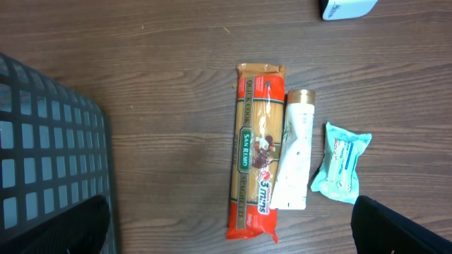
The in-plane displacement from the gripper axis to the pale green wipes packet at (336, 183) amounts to 19.0 cm to the right and 18.8 cm down.
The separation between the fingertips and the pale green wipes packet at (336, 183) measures 36.1 cm.
